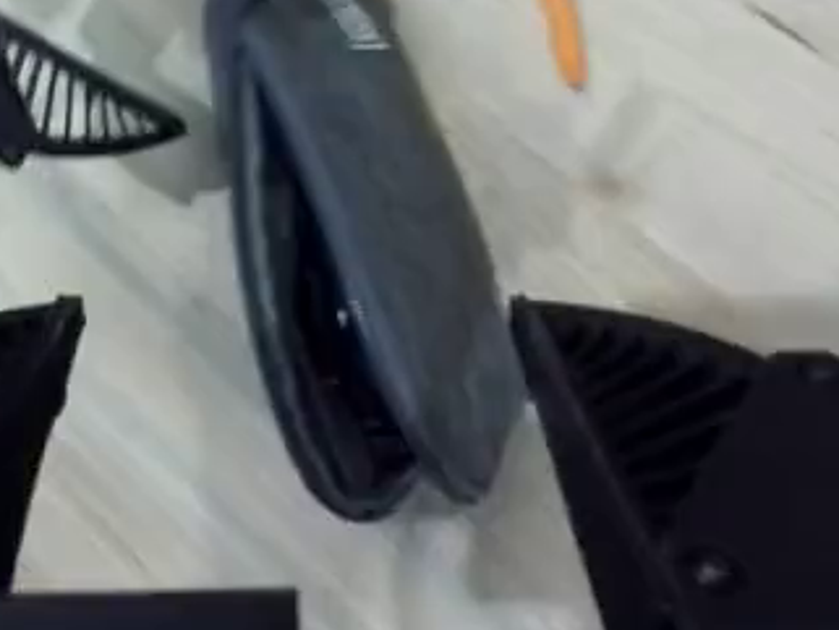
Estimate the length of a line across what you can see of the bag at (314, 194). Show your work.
Actual span ~ 8.3 cm
Edge pixels: (234, 218), (451, 156)
Span in pixels = sqrt((451 - 234)**2 + (218 - 156)**2) = 226 px
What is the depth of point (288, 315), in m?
0.34
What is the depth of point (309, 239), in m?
0.34
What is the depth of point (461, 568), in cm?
38.1
